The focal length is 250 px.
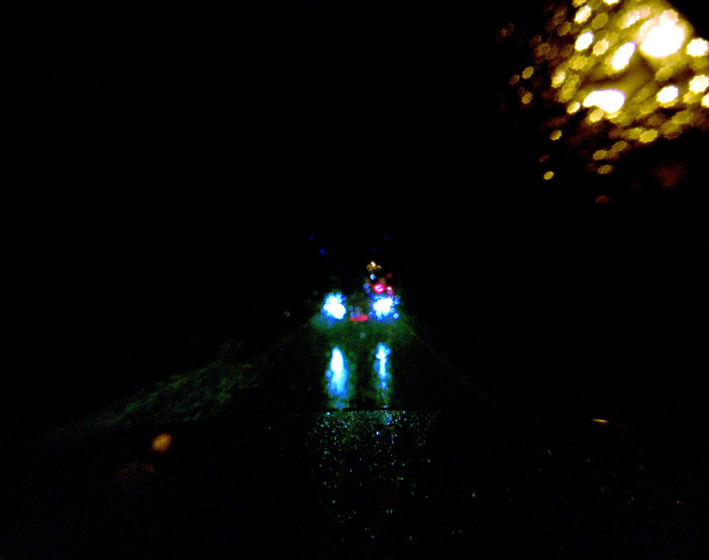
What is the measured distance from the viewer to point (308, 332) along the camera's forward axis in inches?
340

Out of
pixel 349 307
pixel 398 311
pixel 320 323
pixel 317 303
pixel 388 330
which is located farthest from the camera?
pixel 317 303

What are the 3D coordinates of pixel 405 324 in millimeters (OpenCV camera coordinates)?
(1919, 1626, 9598)

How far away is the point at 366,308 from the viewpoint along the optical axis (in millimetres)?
7611

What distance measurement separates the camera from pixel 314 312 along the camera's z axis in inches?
547

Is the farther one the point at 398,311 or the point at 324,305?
the point at 324,305

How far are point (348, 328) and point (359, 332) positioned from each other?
532mm

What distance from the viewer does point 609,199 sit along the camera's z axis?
401 inches

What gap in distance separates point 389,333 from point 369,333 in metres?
0.66

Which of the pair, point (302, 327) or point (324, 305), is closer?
point (302, 327)

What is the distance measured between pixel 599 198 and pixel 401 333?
33.2 ft

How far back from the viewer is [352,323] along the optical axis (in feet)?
25.6

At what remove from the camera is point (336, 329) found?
7.66m

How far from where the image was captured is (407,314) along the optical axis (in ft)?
41.1

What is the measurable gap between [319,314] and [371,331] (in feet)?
18.2

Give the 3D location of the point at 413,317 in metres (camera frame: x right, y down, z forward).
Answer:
(2.66, 1.61, 11.54)

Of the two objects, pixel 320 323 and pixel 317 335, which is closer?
pixel 317 335

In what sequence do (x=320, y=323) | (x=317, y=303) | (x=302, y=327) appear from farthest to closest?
(x=317, y=303) > (x=320, y=323) > (x=302, y=327)

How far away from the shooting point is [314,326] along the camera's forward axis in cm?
1008

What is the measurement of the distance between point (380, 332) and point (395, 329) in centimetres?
72

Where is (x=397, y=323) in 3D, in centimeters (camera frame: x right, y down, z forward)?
(162, 161, 986)

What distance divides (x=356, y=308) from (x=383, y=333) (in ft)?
4.40

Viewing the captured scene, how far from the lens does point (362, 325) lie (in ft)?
24.6
